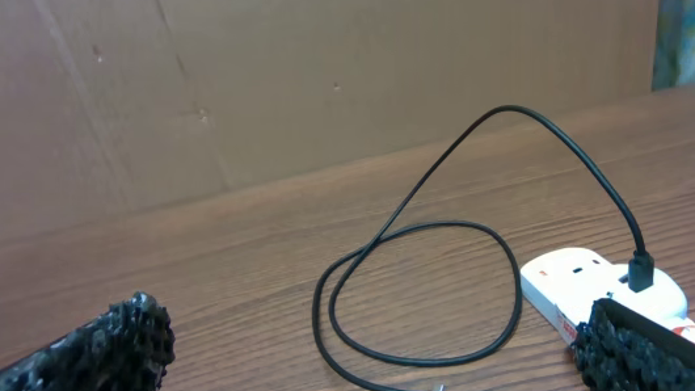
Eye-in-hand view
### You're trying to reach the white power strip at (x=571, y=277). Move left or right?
Right.

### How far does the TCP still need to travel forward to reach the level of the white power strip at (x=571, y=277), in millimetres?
177 millimetres.

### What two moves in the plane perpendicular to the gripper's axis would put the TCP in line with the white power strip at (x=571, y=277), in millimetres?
Right 138 millimetres, down 135 millimetres.

